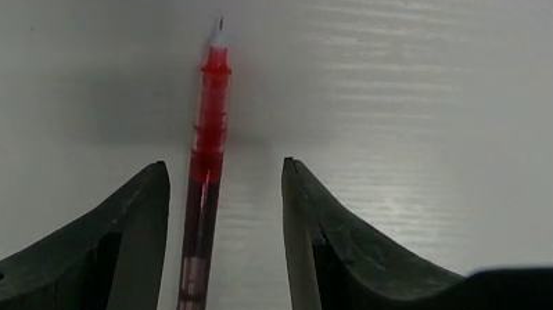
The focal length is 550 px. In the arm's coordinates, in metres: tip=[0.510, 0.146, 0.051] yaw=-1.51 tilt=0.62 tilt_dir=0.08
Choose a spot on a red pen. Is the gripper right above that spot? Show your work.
Red pen: at (205, 166)
Going straight down, the gripper lands at: (227, 152)
Offset right in the picture ≈ -0.006 m
Offset up in the picture ≈ -0.005 m
Picture right, in the arm's axes = (cos(yaw), sin(yaw)) = (cos(-1.51), sin(-1.51)) = (0.061, -0.998)
Picture up, in the arm's axes = (-sin(yaw), cos(yaw)) = (0.998, 0.061)
Move = offset right * picture right + offset up * picture up = -0.006 * (0.061, -0.998) + (-0.005) * (0.998, 0.061) = (-0.005, 0.006) m
New position = tip + move = (0.510, 0.146) + (-0.005, 0.006) = (0.505, 0.152) m
Distance to move = sqrt((-0.005)^2 + 0.006^2) = 0.008 m
Lined up (within 0.02 m)? 0.008 < 0.02, so yes
